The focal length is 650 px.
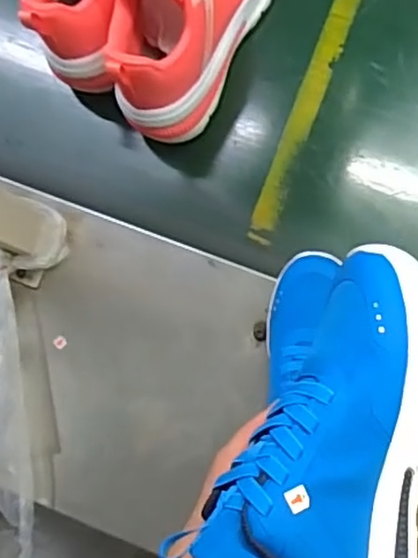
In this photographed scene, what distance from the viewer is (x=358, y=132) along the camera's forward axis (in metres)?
0.615

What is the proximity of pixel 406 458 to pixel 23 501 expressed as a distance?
39.1 centimetres

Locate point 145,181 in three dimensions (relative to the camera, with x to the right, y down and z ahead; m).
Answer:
(-0.058, -0.091, 0.675)

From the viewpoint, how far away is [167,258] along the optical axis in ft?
2.017

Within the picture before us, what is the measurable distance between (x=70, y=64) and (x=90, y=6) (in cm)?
5.4

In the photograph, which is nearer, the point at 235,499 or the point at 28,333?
the point at 235,499

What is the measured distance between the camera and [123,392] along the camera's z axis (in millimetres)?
620

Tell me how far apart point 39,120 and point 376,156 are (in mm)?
335

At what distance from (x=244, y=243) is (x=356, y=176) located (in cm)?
12.0

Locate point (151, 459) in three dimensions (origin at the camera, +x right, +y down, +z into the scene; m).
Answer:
(-0.053, 0.168, 0.601)

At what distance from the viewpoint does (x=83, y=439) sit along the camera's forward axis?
617mm

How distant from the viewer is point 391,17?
0.621 meters

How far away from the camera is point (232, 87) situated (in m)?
0.679

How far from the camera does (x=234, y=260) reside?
1.978 feet

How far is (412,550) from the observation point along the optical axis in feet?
1.009

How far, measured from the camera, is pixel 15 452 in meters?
0.595

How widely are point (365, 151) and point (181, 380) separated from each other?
0.886ft

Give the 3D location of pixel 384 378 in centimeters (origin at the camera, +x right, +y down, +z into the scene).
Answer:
(8.6, 4.9, 31.1)

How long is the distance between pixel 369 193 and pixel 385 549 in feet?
1.220
